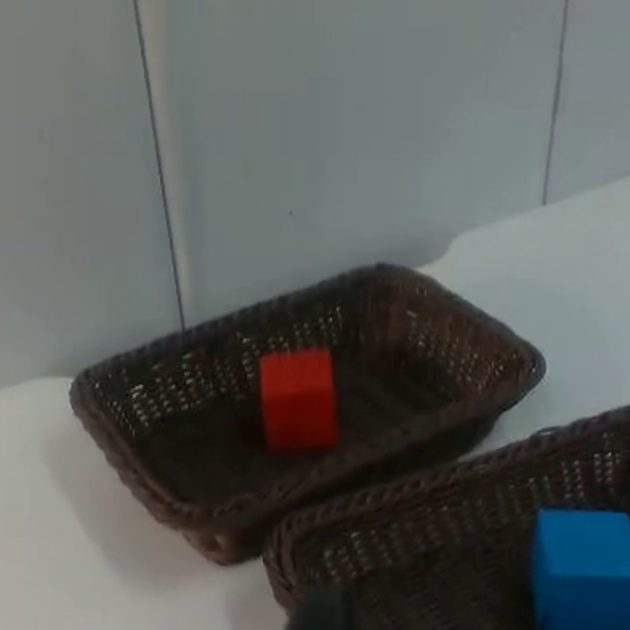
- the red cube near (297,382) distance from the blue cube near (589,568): 227 millimeters
